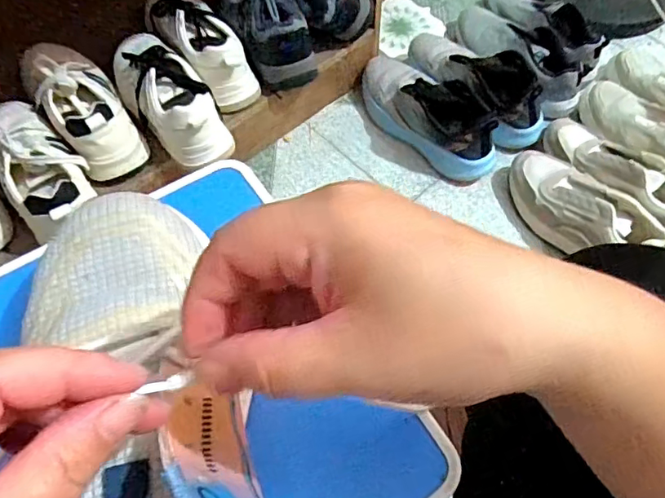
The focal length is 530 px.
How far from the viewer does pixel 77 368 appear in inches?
6.20

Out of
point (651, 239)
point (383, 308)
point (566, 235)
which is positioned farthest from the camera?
point (566, 235)

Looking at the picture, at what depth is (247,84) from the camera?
2.609 feet

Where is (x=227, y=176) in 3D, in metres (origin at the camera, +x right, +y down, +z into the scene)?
(-0.065, -0.046, 0.344)

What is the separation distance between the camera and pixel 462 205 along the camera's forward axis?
2.831 feet

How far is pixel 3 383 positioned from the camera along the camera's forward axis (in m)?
0.143

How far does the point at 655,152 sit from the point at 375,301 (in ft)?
2.718

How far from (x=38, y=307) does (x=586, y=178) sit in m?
0.757

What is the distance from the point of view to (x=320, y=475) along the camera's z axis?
0.265 metres

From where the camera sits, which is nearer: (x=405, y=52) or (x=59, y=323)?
(x=59, y=323)

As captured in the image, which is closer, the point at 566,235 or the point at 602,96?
the point at 566,235

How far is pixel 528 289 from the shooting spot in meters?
0.145

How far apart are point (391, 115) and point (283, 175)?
21.1cm

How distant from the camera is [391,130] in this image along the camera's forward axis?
91.2 centimetres

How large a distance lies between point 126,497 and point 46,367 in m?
0.074

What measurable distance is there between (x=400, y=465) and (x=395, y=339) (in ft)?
0.494

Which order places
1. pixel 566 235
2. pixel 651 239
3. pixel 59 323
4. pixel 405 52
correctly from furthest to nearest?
pixel 405 52 > pixel 566 235 > pixel 651 239 > pixel 59 323

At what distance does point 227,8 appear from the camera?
83.2 cm

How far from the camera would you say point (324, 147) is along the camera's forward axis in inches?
36.31

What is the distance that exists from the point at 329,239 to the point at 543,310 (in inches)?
2.46

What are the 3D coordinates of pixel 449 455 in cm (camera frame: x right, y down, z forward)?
(5.9, 10.3, 26.3)

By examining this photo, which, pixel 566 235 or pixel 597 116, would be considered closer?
pixel 566 235

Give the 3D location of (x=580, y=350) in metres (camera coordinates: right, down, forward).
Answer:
(0.070, 0.029, 0.144)
